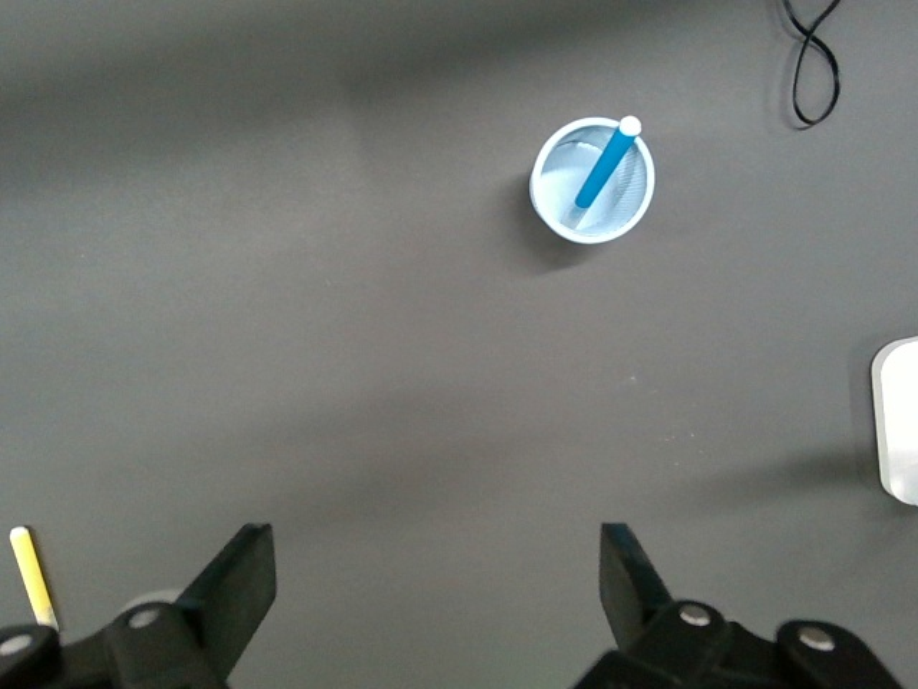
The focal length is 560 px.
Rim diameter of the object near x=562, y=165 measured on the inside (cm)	8.2 centimetres
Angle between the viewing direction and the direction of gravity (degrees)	12 degrees
